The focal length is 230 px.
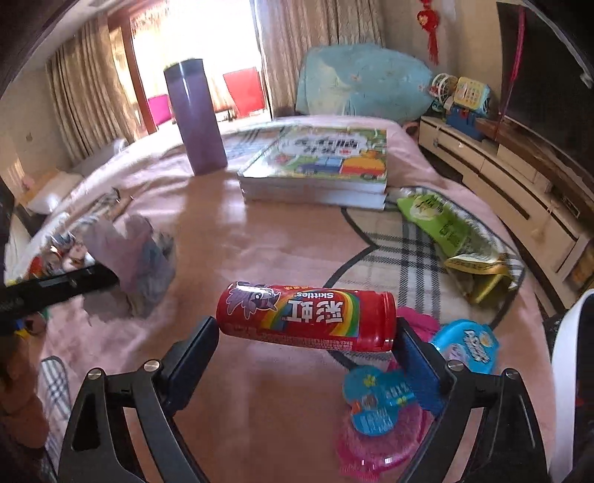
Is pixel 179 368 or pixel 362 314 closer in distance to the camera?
pixel 179 368

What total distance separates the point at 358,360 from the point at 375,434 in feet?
0.159

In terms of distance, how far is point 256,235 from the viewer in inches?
8.21

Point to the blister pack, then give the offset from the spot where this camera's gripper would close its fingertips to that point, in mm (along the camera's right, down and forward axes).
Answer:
(382,405), offset (38, 36, -41)

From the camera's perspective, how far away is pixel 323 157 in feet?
0.814

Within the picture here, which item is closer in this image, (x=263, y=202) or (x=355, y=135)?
(x=263, y=202)

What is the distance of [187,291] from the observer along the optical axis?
0.568 ft

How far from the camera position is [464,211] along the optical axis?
15.0 cm

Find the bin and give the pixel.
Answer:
[568,353]

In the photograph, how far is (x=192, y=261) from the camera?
0.198 meters

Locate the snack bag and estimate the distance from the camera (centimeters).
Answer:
[449,230], 15.0 centimeters

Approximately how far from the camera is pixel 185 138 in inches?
11.67

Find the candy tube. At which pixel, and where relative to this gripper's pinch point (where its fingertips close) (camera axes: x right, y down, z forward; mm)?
[308,316], offset (2, -9, -29)

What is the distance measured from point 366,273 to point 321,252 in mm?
41

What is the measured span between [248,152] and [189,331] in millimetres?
324

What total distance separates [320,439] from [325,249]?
0.139 metres

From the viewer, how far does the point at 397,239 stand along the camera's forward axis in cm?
18.1

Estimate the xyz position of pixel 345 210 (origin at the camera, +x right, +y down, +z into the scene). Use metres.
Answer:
(0.042, -0.043, 0.216)

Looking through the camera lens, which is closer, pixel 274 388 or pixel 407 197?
pixel 274 388

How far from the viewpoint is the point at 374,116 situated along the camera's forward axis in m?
1.172

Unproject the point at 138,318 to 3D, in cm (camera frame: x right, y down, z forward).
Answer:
(-14.3, 5.6, 15.8)
